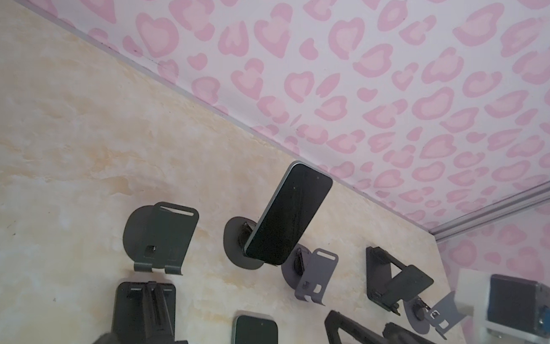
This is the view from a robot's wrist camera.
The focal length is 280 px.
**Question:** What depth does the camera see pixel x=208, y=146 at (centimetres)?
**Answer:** 51.0 centimetres from the camera.

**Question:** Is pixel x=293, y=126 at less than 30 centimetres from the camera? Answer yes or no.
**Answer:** no

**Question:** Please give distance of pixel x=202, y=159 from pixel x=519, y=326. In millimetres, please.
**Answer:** About 429 millimetres apart.

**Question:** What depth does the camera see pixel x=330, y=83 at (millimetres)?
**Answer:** Approximately 558 millimetres.

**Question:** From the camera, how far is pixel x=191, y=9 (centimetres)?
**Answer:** Approximately 46.4 centimetres.

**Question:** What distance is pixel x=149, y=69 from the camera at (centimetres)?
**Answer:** Its depth is about 51.0 centimetres.

